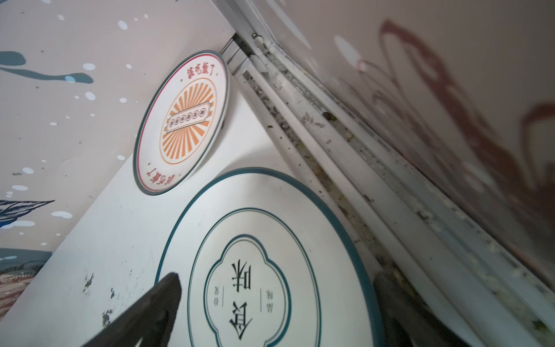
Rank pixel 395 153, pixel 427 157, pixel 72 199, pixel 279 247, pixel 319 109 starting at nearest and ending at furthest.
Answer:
pixel 427 157
pixel 279 247
pixel 395 153
pixel 319 109
pixel 72 199

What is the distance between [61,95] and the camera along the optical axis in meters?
0.26

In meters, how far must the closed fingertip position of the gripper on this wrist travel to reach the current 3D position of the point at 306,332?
0.04

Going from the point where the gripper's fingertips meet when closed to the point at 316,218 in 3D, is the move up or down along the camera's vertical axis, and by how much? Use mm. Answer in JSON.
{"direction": "up", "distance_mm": 24}

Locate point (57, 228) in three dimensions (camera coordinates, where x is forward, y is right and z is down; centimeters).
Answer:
(38.0, -42.8, 10.6)

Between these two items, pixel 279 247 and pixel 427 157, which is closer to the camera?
pixel 427 157

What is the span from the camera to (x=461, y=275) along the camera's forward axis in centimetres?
12.3

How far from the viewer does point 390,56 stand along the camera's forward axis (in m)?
0.07

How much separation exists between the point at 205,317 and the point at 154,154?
0.21m

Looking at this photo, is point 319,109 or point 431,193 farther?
point 319,109

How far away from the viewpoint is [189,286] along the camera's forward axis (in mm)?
165

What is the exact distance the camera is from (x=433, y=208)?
136 millimetres

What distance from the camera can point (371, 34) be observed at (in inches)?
2.65

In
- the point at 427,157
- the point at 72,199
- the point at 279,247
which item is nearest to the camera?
the point at 427,157

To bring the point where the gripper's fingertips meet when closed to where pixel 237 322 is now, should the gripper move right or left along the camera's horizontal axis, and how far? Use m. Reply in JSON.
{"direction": "left", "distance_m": 0.026}

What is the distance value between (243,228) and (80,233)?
38.2 centimetres

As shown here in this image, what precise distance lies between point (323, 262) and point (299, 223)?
2.5 cm

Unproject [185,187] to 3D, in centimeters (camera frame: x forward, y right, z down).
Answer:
(22.1, -10.4, 1.8)

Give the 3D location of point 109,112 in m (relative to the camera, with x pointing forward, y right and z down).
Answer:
(0.292, -0.251, -0.081)

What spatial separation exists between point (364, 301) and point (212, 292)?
0.11 meters

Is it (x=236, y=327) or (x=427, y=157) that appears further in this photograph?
(x=236, y=327)

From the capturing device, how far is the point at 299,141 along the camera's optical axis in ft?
0.61

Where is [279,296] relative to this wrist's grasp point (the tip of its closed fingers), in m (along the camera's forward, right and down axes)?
(0.030, 0.003, 0.025)

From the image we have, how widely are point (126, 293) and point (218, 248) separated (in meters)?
0.16

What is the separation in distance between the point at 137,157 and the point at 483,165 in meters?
0.33

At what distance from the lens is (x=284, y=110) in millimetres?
200

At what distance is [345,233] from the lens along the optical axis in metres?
0.10
